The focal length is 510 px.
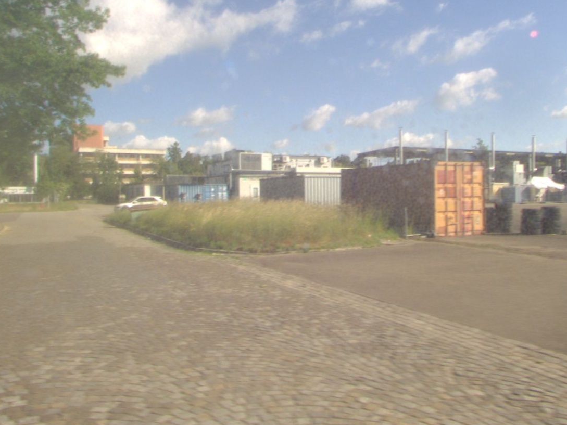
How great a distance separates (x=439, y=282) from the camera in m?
9.17

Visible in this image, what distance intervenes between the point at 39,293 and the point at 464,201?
14554mm

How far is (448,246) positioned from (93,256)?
391 inches

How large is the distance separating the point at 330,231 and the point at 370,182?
5.94 metres

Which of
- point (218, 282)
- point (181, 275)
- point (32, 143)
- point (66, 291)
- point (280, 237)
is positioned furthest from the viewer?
point (32, 143)

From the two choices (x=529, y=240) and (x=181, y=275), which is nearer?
(x=181, y=275)

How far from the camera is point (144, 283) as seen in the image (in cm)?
935

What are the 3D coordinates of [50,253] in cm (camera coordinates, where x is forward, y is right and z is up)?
(1415, -640, -107)

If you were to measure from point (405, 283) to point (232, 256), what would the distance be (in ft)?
19.8

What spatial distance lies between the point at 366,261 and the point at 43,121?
964 inches

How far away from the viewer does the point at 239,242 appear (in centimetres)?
1543

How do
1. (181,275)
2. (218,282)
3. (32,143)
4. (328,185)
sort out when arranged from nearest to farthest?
(218,282), (181,275), (328,185), (32,143)

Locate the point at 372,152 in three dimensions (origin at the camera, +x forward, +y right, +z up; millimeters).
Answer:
(66572, 11614, 7517)

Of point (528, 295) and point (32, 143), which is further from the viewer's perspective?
point (32, 143)

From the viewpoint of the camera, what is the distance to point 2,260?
500 inches

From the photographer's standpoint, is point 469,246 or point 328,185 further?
point 328,185

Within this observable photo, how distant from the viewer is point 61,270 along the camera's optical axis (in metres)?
10.6

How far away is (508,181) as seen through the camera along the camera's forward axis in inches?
2797

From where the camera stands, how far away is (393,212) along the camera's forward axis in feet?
64.9

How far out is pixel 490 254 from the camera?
13.1 m

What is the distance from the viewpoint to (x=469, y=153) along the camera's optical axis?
218ft

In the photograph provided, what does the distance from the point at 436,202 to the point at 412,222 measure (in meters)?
1.19

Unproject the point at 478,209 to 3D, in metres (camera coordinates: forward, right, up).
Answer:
(18.59, 7.12, 0.10)
